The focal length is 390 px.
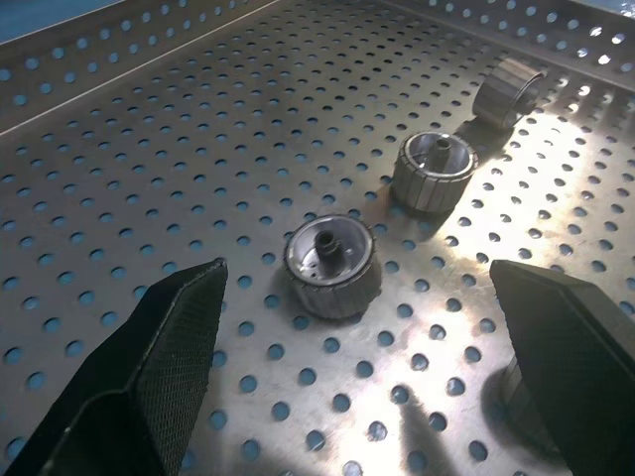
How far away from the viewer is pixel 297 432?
13.3 centimetres

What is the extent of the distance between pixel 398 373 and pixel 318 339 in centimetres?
3.3

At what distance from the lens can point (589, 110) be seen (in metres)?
0.255

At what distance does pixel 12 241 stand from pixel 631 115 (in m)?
0.362

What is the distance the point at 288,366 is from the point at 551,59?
0.296m

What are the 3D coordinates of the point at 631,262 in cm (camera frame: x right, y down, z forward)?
(14.6, 1.0, 17.9)

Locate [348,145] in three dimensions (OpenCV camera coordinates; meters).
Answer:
(0.018, -0.055, 0.225)

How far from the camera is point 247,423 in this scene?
0.438 ft

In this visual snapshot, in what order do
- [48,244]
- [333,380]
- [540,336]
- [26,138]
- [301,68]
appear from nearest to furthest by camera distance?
[540,336]
[333,380]
[48,244]
[26,138]
[301,68]

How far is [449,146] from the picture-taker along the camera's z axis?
0.185 meters

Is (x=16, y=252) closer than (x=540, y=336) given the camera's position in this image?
No

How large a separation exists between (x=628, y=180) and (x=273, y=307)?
0.686 feet

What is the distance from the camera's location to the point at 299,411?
0.137 meters

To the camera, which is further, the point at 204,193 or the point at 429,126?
the point at 429,126

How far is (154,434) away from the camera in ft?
0.202

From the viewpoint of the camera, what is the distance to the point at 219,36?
30.4 cm

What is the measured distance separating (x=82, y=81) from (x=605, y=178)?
12.76 inches

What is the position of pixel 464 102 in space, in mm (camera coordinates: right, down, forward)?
(98, -92, 257)

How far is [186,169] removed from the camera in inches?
8.22

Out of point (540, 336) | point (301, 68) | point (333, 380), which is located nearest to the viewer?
point (540, 336)

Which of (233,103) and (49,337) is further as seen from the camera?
(233,103)

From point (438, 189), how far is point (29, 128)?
0.238 meters

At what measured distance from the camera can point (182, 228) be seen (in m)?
0.184
